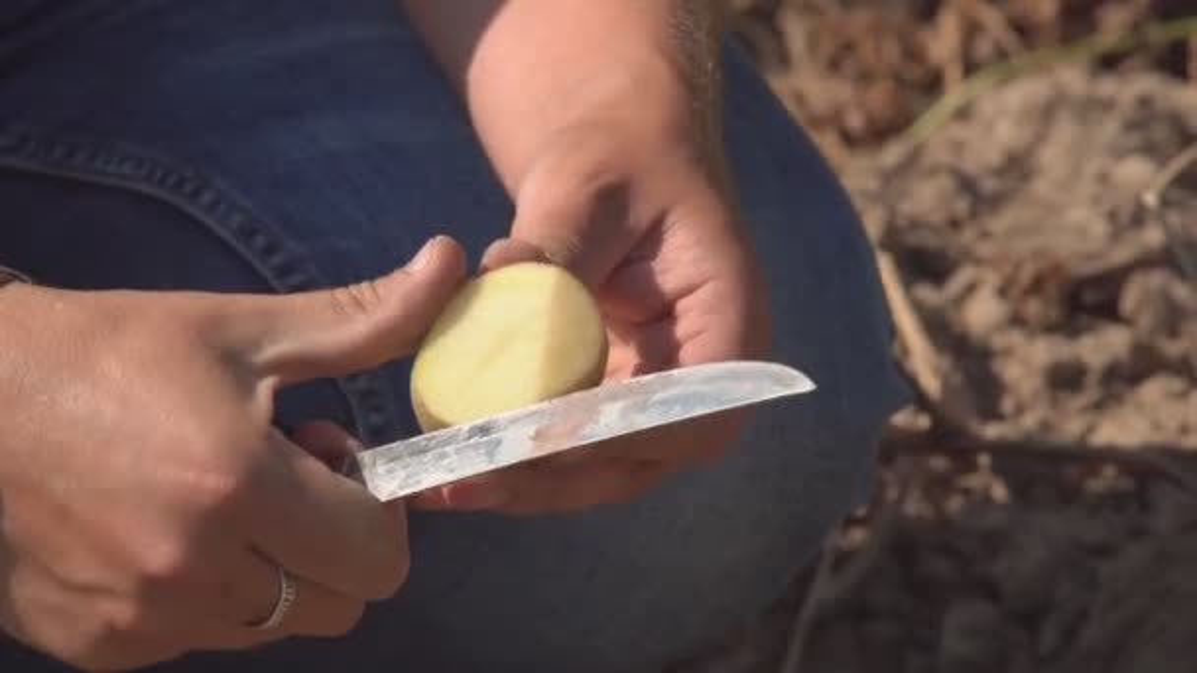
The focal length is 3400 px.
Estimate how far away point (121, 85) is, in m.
1.309
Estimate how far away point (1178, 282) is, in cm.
155.6
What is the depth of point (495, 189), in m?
1.324
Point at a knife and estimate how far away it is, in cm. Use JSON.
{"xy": [569, 424], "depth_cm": 102.3}
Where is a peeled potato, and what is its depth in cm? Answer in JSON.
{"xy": [508, 345], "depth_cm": 108.1}
